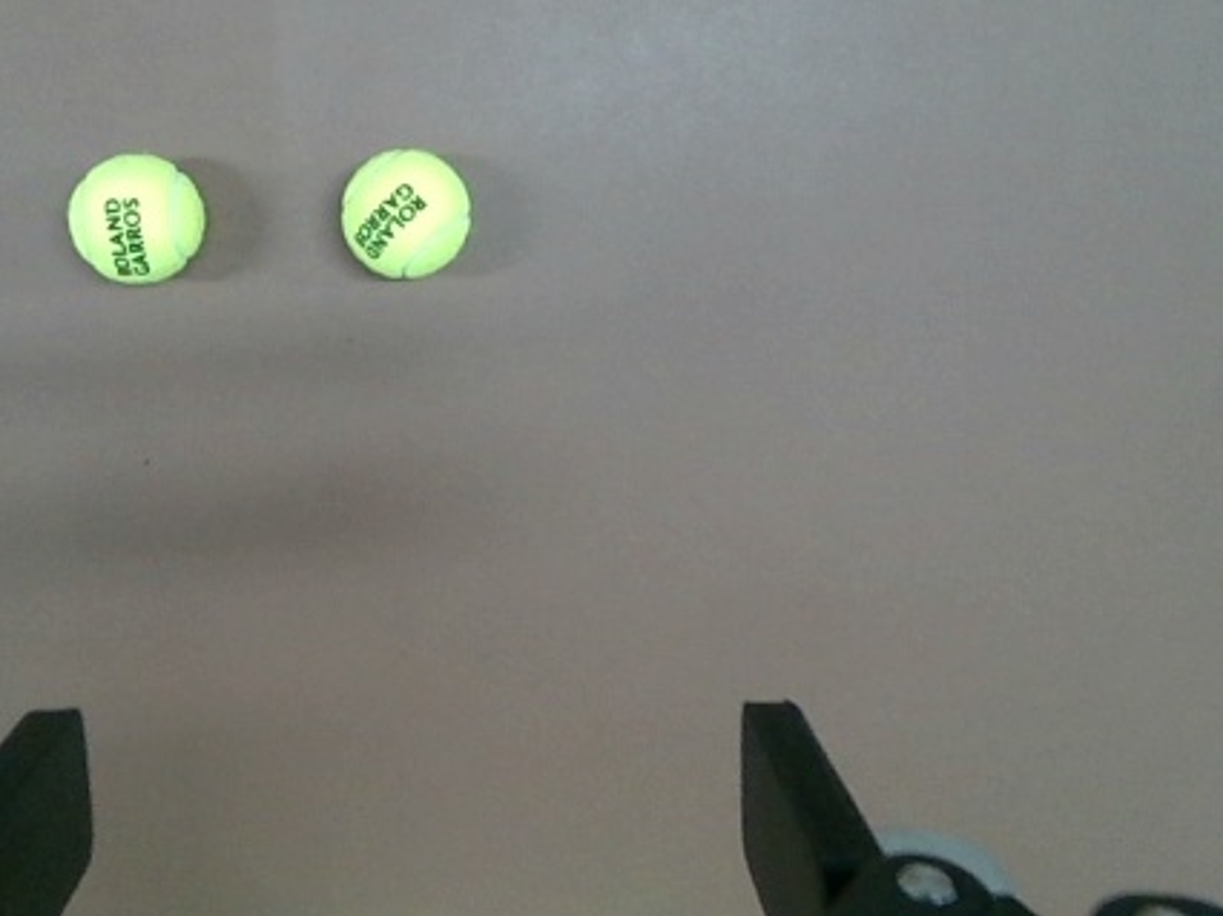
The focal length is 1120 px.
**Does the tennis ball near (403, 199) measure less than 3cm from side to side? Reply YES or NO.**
NO

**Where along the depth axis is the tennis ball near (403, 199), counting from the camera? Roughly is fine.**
56cm

